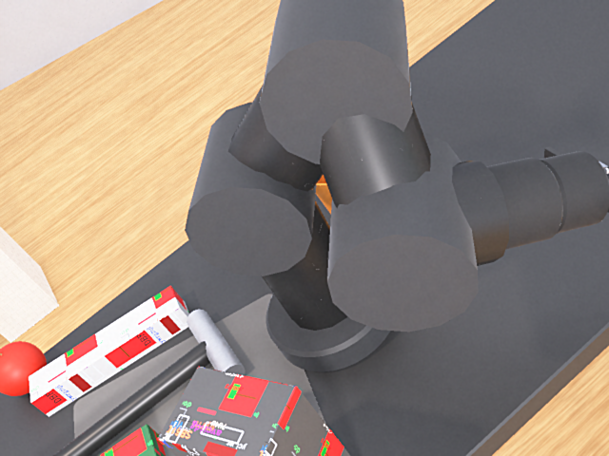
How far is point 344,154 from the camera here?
0.499 m

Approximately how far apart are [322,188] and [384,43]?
300mm

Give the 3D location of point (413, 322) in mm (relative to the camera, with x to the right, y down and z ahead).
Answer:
(82, 72, 524)

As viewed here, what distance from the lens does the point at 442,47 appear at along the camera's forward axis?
3.386ft

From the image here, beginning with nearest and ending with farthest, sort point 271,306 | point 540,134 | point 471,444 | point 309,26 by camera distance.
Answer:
point 309,26 < point 471,444 < point 271,306 < point 540,134

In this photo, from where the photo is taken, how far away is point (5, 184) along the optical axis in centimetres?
286.6

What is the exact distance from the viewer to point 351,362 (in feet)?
2.272

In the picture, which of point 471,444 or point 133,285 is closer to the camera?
point 471,444

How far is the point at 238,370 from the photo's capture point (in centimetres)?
73.7

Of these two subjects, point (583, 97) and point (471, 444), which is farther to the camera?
point (583, 97)

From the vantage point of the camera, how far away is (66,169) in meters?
2.734

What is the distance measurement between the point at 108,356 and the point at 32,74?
323.2 cm

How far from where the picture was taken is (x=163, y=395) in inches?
29.92

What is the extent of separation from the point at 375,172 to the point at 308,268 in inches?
6.91

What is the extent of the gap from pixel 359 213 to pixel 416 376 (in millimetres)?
239

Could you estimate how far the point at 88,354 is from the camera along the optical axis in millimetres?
825

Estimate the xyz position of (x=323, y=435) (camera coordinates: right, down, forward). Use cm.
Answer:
(1.4, 16.1, 53.8)

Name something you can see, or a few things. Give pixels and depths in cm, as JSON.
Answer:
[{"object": "hammer", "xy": [161, 386], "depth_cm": 75.7}]
